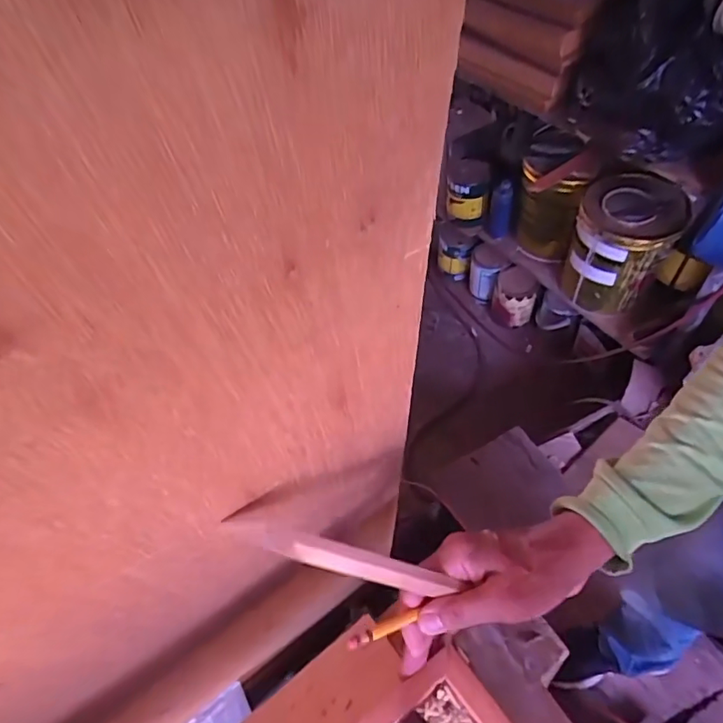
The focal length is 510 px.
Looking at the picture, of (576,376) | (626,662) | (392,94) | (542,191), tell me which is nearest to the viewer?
(392,94)

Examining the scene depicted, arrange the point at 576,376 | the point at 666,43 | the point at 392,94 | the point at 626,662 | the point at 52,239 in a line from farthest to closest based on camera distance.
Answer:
the point at 576,376 > the point at 666,43 > the point at 626,662 > the point at 392,94 > the point at 52,239

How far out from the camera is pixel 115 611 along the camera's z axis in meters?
0.317

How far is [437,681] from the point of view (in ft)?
1.275

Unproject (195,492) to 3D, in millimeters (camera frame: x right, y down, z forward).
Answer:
(-87, 69, 268)

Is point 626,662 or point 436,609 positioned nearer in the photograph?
point 436,609

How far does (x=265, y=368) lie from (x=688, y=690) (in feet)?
4.345

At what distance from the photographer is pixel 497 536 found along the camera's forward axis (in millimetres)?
384

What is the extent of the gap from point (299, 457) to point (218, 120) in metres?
0.235

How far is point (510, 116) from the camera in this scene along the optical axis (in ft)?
7.249

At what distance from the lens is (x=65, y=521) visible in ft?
0.694

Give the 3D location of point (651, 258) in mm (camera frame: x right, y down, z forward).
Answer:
(911, -322, 1603)

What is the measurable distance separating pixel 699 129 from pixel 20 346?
4.755 ft

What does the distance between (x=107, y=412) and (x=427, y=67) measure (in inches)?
6.15

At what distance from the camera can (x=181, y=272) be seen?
0.515 feet

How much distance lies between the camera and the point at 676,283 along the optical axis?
181.8cm

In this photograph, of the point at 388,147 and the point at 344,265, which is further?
the point at 344,265

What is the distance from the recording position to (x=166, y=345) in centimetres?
17.5

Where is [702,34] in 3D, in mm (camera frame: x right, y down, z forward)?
(722, -693, 1078)

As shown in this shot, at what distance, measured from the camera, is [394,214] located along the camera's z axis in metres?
0.208

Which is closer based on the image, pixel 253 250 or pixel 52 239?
pixel 52 239

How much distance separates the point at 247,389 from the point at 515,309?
213.9 centimetres

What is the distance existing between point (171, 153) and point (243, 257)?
4.5 cm
